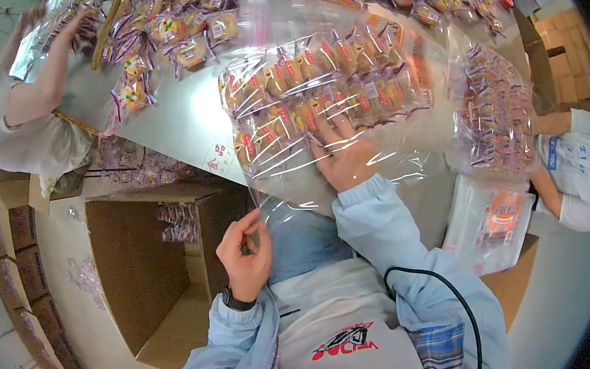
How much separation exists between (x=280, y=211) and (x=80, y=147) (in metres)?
0.67

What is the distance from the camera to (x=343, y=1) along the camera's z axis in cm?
33.8

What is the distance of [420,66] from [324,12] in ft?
0.80

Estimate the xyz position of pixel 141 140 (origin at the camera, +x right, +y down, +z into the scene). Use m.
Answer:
(-0.313, -0.089, 0.373)

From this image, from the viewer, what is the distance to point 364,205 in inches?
12.42

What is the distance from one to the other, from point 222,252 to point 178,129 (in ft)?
0.82

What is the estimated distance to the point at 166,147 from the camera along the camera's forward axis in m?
0.38

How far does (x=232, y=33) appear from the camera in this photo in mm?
344

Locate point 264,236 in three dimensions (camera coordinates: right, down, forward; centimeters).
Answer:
(-4.5, 7.7, 32.5)

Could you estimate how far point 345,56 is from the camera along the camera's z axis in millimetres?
321

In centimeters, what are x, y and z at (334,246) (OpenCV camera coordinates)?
(8.2, 12.9, 44.9)

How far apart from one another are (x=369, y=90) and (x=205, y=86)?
302 mm

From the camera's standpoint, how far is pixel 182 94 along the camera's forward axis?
375 mm

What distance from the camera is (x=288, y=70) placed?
0.33 metres

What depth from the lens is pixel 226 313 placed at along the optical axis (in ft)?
1.02

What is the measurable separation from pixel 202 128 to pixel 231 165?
92 millimetres

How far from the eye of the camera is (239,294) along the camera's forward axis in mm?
315

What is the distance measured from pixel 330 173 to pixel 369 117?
0.12 metres
